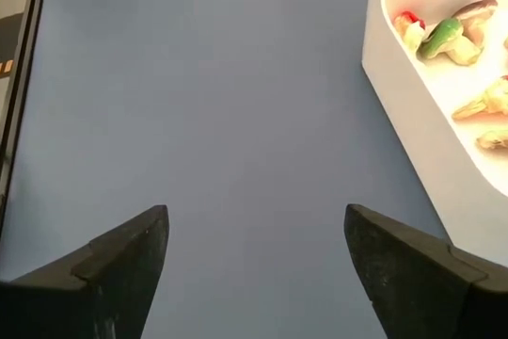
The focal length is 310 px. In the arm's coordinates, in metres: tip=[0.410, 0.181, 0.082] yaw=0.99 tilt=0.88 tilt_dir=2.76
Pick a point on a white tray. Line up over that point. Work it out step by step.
White tray: at (471, 177)
Going straight down, the gripper lands at: (279, 264)
Error right in the picture ≈ 0.090 m
Error up in the picture ≈ 0.023 m
Picture right, in the arm's axes = (cos(yaw), sin(yaw)) = (cos(0.99), sin(0.99)) = (0.549, 0.836)
Picture up, in the arm's axes = (-sin(yaw), cos(yaw)) = (-0.836, 0.549)
Move = error right * picture right + error up * picture up = 0.090 * (0.549, 0.836) + 0.023 * (-0.836, 0.549) = (0.030, 0.088) m
Target = tip + move = (0.410, 0.181) + (0.030, 0.088) = (0.440, 0.269) m
Distance to move = sqrt(0.030^2 + 0.088^2) = 0.093 m
Lined up to begin with (within 0.02 m)? 0.093 >= 0.02, so no
